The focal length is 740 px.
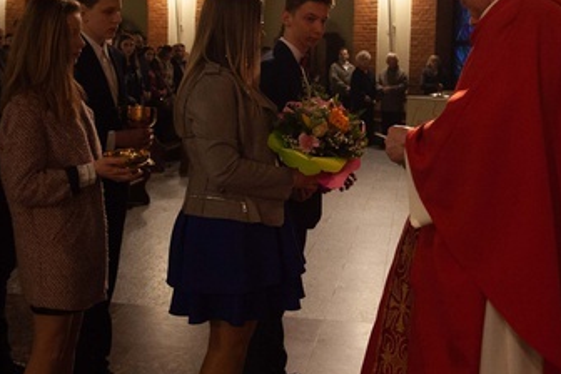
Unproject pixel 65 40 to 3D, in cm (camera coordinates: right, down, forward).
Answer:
(-74, -51, 252)

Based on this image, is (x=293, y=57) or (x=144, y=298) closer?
(x=293, y=57)

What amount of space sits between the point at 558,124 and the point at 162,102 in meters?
8.72

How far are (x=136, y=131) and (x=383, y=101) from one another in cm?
957

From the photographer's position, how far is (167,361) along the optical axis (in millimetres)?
3782

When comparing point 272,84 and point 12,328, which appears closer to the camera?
point 272,84

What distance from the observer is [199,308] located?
2468 mm

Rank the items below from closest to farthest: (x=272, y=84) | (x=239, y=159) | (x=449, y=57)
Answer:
(x=239, y=159) < (x=272, y=84) < (x=449, y=57)

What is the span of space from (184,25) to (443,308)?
1337cm

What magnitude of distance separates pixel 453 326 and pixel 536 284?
23 centimetres

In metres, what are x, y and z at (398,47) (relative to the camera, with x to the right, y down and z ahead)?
(2.09, -2.49, 12.96)

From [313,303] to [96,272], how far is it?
2.20 metres

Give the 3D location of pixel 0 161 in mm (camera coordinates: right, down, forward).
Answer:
(-949, -90, 2515)

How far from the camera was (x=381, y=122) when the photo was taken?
42.1 feet

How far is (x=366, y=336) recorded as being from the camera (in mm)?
4059

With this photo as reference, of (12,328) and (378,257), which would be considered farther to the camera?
(378,257)

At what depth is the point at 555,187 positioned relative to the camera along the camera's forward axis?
1859mm

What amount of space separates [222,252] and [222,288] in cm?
11

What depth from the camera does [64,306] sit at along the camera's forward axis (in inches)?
99.3

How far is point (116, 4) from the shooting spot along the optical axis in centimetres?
317

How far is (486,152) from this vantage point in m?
1.83

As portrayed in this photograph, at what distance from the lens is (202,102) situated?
94.0 inches

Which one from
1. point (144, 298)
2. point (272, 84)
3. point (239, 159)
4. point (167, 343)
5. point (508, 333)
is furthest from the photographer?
point (144, 298)
